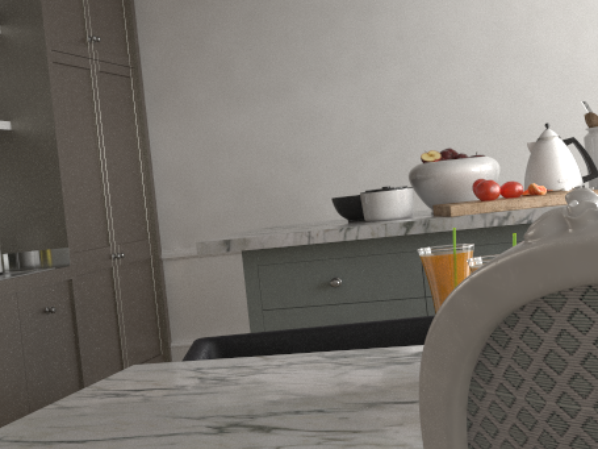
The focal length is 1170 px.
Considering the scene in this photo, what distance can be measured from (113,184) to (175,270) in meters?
0.61

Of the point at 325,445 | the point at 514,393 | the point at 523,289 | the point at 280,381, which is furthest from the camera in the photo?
the point at 280,381

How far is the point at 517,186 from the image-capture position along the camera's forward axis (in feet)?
10.8

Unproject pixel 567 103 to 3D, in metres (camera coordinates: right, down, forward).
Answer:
(1.12, -0.51, 5.00)

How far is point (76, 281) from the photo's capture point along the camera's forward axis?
4.44m

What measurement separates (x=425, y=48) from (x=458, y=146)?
452 mm

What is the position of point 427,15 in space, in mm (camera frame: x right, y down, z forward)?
(555, -906, 5106)

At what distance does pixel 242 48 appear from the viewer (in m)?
5.29

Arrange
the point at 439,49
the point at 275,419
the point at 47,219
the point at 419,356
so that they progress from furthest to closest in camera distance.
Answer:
the point at 439,49 → the point at 47,219 → the point at 419,356 → the point at 275,419

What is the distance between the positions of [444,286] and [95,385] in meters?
0.58

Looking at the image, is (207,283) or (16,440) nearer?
(16,440)

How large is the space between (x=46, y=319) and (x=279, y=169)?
1502 millimetres

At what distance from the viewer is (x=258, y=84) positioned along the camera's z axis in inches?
208

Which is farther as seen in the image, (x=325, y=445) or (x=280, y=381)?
(x=280, y=381)

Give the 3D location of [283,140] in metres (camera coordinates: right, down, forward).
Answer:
(-0.07, -0.38, 5.27)

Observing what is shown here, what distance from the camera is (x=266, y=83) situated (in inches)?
208

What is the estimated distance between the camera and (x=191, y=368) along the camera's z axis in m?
1.81

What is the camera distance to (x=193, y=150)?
5365 millimetres

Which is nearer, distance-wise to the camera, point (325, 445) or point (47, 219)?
point (325, 445)

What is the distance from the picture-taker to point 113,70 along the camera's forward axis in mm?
5105

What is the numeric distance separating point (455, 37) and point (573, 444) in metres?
4.66

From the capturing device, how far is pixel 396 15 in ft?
16.9

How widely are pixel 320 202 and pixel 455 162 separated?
5.94ft
